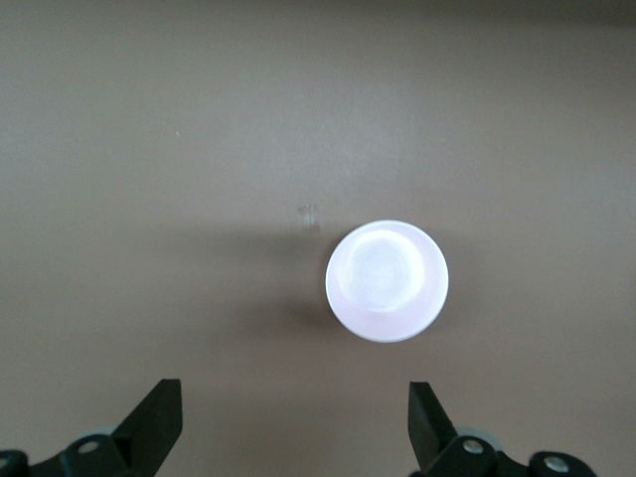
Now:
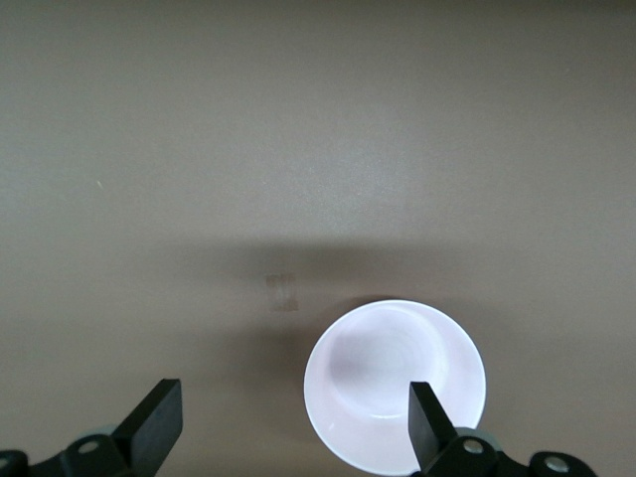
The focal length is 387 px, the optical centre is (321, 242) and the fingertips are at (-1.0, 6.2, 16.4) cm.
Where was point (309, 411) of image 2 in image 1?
[329, 295]
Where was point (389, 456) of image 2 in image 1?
[382, 331]
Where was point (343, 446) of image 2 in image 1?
[351, 323]
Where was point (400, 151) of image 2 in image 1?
[398, 120]
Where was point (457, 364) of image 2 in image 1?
[430, 277]
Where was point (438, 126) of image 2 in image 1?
[427, 102]
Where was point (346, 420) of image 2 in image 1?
[352, 309]
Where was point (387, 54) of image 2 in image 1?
[391, 46]
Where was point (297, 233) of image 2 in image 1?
[321, 176]
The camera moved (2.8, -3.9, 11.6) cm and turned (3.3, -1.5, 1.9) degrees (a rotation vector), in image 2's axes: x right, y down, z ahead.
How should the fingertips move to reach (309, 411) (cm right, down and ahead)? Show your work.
In image 1: (329, 295)
Lens distortion: small
Corrected for the turn = (329, 295) rotated by (-3.3, 1.5, -1.9) degrees = (341, 318)
Shift in y = 318 - 411 = -93 px
Pixels from centre = 318 - 242 = 76 px
Depth = (focal length * move down - pixels from centre * move ahead) / shift = (387 * (-3.9) - 76 * 11.6) / (-93) = (-1509.3 - 881.6) / (-93) = -2390.9 / (-93) = 25.7 cm
Right of the camera = (x - centre x) * depth / focal length = (309 - 321) * 25.7 / 387 = -0.8 cm
Down from the camera = (y - centre y) * depth / focal length = (411 - 242) * 25.7 / 387 = 11.2 cm
Offset = (right, down, depth) - fingertips = (-0.8, 11.2, 25.7) - (-1.0, 6.2, 16.4) = (0.2, 5.0, 9.3) cm
Between the fingers? no
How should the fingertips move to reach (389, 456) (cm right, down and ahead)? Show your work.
In image 1: (382, 331)
Lens distortion: small
Corrected for the turn = (382, 331) rotated by (-3.3, 1.5, -1.9) degrees = (397, 353)
Shift in y = 353 - 456 = -103 px
Pixels from centre = 353 - 242 = 111 px
Depth = (focal length * move down - pixels from centre * move ahead) / shift = (387 * (-3.9) - 111 * 11.6) / (-103) = (-1509.3 - 1287.6) / (-103) = -2796.9 / (-103) = 27.2 cm
Right of the camera: about 4.8 cm
Down from the camera: about 15.2 cm
Offset = (right, down, depth) - fingertips = (4.8, 15.2, 27.2) - (-1.0, 6.2, 16.4) = (5.8, 9.0, 10.8) cm
Between the fingers? no
